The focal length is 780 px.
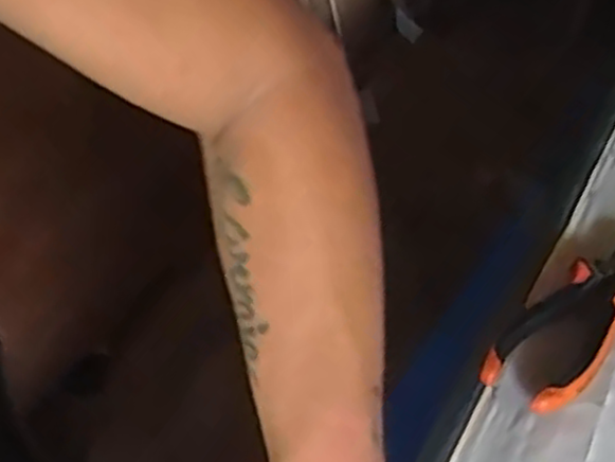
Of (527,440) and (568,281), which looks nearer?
(527,440)

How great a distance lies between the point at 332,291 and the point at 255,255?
0.04 m

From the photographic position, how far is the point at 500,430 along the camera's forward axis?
48.0 cm

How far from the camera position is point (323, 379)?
0.996 feet

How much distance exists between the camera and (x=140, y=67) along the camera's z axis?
0.27m

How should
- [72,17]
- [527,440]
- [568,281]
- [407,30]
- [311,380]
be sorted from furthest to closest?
[407,30] → [568,281] → [527,440] → [311,380] → [72,17]

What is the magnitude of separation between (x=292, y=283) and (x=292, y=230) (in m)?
0.02

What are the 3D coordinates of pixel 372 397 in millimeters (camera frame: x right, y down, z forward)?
(26, 67, 313)

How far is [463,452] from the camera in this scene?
1.517 feet

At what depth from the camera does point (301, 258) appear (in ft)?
1.03

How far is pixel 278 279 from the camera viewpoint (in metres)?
0.31

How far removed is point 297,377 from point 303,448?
0.089 feet

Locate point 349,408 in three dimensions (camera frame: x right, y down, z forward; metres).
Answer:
(0.016, 0.069, 0.303)

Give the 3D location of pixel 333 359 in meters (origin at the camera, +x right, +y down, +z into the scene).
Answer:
(0.010, 0.050, 0.305)

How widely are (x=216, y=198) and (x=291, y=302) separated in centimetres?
6.0

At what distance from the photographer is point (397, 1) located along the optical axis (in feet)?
7.96

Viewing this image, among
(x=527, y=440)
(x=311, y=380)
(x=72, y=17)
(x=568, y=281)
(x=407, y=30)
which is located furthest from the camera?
(x=407, y=30)

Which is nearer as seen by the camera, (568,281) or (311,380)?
(311,380)

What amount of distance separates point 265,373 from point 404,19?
2.23m

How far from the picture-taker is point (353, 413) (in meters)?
0.30

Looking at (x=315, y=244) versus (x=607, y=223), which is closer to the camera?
(x=315, y=244)

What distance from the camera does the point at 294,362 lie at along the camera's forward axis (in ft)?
1.01
